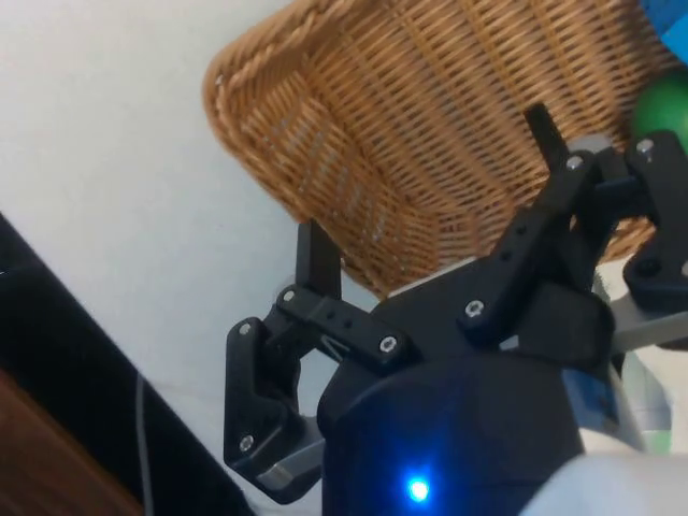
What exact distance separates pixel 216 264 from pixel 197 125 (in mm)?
113

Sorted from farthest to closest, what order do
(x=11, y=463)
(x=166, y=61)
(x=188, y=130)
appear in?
(x=11, y=463), (x=188, y=130), (x=166, y=61)

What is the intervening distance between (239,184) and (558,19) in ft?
0.678

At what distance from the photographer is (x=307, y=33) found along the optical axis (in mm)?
266

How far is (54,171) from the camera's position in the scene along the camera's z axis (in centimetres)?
42.6

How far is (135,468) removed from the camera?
82.1 centimetres

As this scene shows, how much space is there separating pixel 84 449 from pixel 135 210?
0.450 m

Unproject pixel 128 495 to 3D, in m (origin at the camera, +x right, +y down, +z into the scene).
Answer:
(-0.275, 0.285, 0.831)

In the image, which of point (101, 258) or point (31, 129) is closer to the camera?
point (31, 129)

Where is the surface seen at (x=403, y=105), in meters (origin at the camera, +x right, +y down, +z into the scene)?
(0.029, -0.083, 0.334)

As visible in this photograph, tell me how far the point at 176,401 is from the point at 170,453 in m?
0.096

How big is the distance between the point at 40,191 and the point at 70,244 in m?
0.046

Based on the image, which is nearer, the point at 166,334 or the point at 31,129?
the point at 31,129

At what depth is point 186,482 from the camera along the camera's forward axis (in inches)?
27.65

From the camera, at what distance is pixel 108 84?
37.4 centimetres

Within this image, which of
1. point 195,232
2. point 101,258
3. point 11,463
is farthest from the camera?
point 11,463

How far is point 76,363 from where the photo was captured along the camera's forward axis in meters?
0.722

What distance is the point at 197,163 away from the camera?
0.404 m

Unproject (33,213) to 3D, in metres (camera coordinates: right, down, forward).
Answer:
(-0.216, -0.039, 0.456)

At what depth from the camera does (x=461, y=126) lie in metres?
0.338

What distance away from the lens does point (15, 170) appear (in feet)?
1.414

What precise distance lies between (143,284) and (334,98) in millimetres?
232

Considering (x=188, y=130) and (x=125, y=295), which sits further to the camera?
(x=125, y=295)
